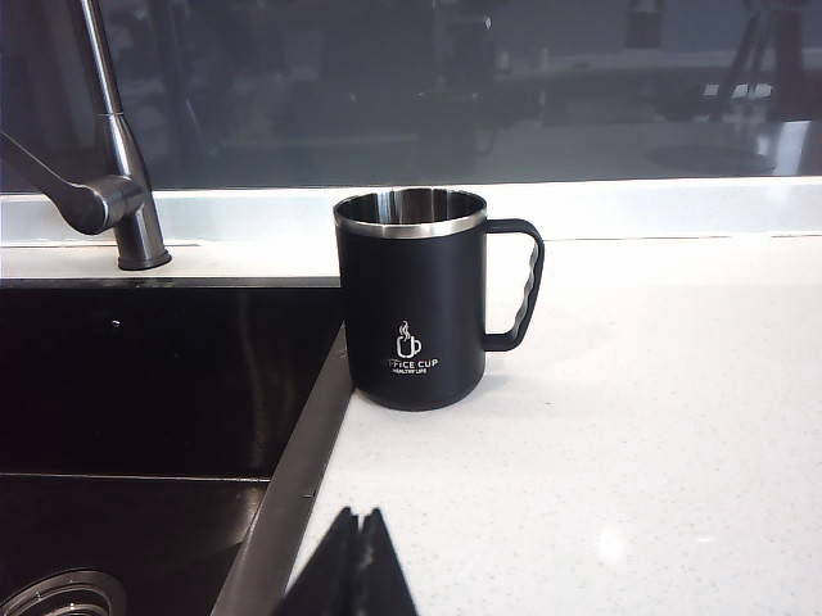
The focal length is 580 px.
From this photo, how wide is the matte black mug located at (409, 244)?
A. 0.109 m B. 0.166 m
A
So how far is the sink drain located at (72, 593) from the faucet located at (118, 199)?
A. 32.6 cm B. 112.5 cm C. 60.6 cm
A
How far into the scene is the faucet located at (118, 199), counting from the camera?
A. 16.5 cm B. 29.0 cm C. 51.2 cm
C
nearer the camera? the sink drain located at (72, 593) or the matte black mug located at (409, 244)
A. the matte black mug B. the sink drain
A
